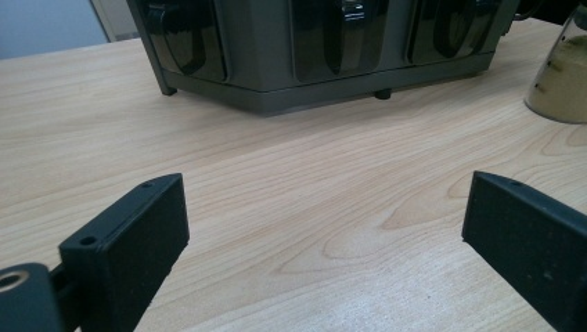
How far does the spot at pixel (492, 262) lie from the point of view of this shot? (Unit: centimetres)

about 8.4 cm

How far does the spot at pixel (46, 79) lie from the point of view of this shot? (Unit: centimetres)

about 39.0 cm

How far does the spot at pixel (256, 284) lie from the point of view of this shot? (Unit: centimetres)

about 16.7 cm

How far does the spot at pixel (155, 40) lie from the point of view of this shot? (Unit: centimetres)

about 26.2 cm

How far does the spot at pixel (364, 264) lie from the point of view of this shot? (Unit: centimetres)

about 17.3 cm

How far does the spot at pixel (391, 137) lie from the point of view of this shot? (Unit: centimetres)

about 26.1 cm

